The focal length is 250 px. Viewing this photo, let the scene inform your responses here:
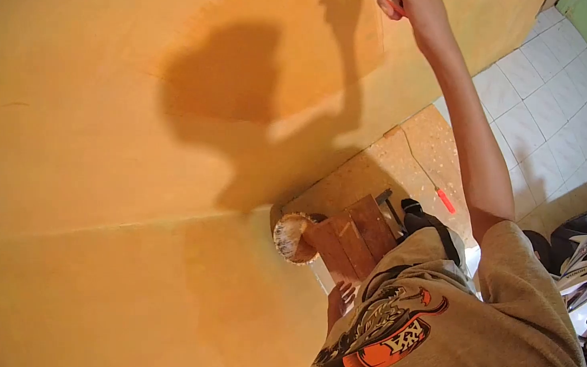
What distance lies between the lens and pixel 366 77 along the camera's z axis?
0.71 metres

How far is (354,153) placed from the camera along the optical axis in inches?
55.98

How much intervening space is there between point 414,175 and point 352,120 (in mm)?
561

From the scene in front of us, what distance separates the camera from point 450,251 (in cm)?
41.3

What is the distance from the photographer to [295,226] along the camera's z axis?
1.52 m

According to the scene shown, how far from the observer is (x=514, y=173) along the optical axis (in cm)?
98.3

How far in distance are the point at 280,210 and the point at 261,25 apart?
1.43 meters

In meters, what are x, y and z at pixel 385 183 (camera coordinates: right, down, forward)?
(0.532, -0.001, 1.369)

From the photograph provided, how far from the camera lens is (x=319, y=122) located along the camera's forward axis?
867mm

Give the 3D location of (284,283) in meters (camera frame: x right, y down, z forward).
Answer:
(-0.050, 0.492, 1.155)

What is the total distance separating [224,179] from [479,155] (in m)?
0.84

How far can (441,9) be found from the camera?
17.2 cm

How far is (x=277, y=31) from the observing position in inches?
15.50

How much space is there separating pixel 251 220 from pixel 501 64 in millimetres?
1829

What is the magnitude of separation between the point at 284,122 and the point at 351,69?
0.843 feet

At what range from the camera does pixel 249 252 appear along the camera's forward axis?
3.634 feet

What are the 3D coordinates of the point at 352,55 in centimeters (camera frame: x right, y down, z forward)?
(14.3, -32.8, 55.4)

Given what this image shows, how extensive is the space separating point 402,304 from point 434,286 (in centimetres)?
5.8
